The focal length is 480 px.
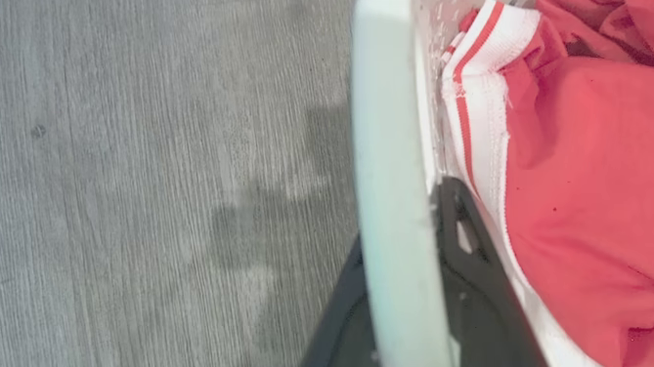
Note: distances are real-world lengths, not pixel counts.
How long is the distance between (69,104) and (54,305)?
0.484 feet

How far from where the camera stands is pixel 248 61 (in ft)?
1.252

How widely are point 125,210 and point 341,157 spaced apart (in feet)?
0.531

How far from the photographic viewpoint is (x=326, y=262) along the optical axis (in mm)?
386

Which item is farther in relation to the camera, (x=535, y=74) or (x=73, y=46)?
(x=73, y=46)

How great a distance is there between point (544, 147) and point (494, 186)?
0.081ft

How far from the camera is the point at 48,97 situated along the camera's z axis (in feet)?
1.311

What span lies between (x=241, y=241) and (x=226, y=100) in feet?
0.352

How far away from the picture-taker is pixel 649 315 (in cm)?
16.0

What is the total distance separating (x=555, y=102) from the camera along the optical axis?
0.154 meters

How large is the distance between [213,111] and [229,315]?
0.153 metres

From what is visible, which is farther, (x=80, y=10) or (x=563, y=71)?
(x=80, y=10)

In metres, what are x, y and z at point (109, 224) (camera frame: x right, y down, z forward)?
(-0.156, 0.029, 0.398)

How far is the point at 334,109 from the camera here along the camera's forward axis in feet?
1.236

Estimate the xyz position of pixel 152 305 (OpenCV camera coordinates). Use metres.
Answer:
(-0.124, 0.088, 0.398)

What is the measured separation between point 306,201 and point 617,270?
25.4 centimetres

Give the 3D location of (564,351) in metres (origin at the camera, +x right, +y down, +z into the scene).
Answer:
(0.086, 0.063, 0.169)

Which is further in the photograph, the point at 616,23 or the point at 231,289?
the point at 231,289

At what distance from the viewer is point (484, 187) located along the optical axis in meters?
0.153

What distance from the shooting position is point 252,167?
15.14 inches

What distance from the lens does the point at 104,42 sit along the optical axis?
39.3cm
